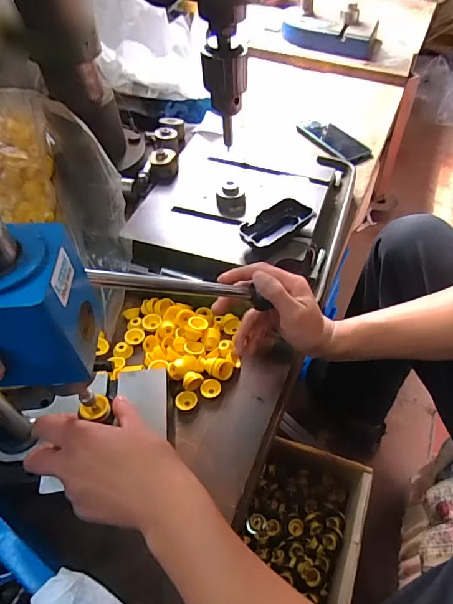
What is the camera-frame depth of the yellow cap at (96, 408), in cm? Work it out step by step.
Opposite edges: (77, 411), (111, 411)
Physical size parallel to the image plane ≈ 3.1 cm
Size in the image = 111 - 77 = 34 px
Focal length ≈ 390 px
Depth = focal length · physical size / size in the image = 390 · 3.1 / 34 = 35.6 cm
